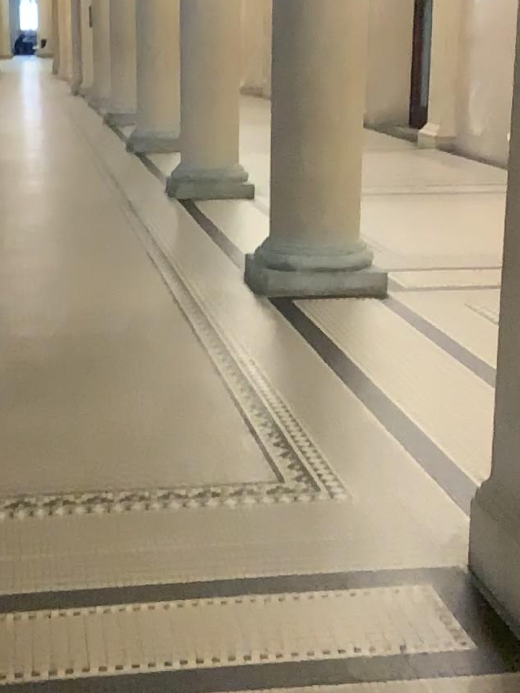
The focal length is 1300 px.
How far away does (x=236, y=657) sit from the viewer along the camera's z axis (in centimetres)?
320

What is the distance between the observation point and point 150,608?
3.45 m

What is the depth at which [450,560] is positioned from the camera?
12.5 ft

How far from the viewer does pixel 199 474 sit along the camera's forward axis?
439 cm

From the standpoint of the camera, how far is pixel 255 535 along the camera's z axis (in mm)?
3956

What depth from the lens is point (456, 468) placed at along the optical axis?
4504 mm
